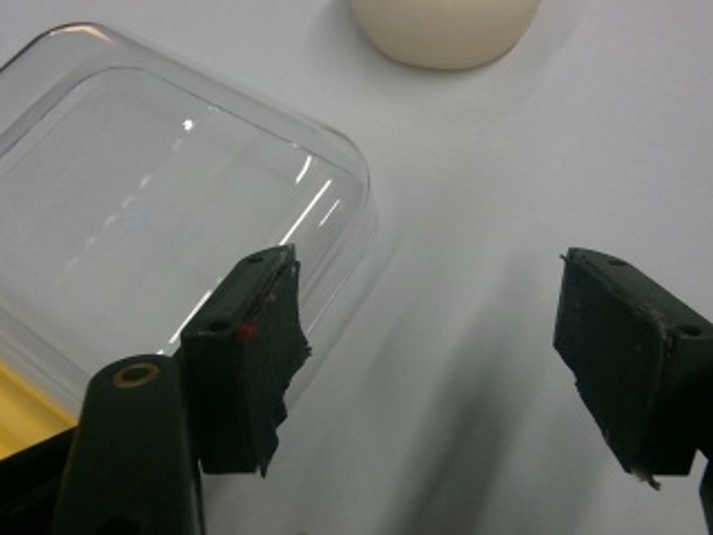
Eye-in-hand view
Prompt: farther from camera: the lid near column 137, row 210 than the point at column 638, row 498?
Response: Yes.

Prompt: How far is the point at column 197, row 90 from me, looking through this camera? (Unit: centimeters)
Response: 17.7cm.

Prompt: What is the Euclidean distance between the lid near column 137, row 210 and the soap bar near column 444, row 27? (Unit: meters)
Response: 0.113m.

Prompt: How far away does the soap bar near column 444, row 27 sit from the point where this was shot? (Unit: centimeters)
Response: 14.4cm.

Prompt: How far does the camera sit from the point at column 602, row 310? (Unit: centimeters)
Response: 8.2cm.

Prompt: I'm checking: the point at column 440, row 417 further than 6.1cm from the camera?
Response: Yes.

